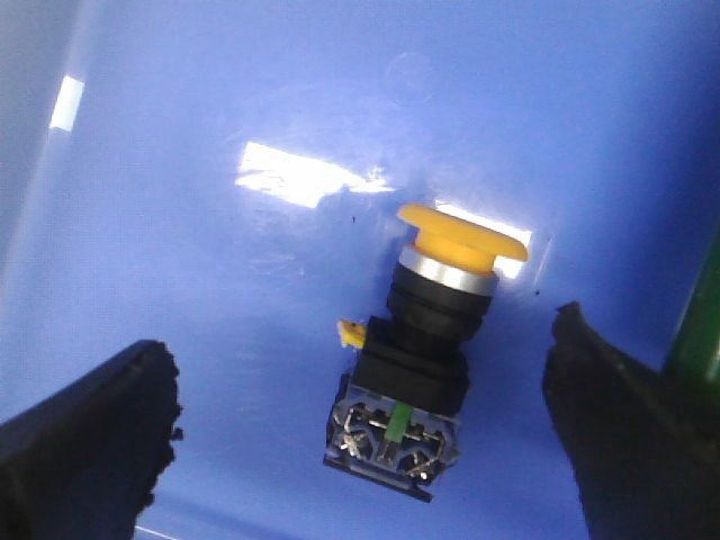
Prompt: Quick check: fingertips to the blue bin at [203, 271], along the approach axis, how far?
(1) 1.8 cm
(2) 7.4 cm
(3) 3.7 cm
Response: (2)

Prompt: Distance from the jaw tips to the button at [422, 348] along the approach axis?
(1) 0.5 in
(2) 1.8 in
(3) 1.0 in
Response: (2)

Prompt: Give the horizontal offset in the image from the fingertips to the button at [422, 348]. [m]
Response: Right 0.019 m.

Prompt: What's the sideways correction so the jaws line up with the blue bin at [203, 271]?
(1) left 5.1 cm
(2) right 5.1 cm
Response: (1)

